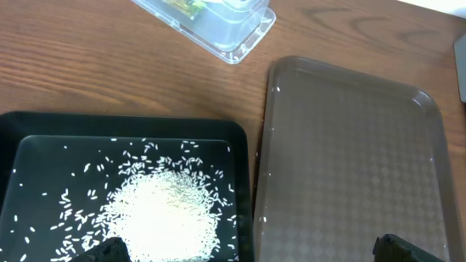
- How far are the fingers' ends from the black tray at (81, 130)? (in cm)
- It's 30.6cm.
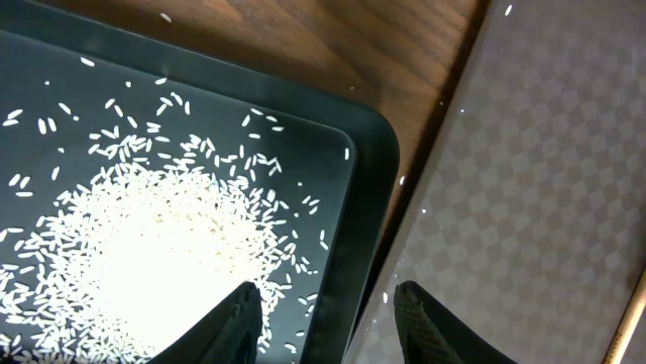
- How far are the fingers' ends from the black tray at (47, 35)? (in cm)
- It's 17.6cm.
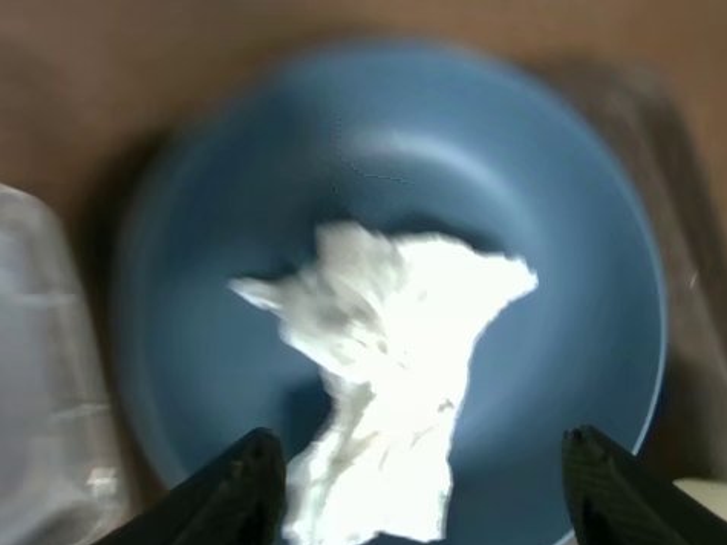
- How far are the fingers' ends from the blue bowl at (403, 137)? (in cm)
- It's 15.5cm.
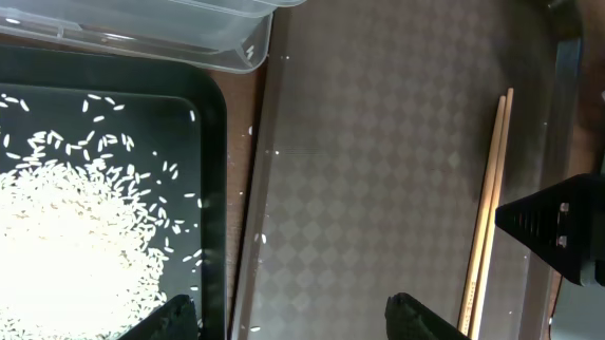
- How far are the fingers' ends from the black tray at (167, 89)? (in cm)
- It's 16.8cm.
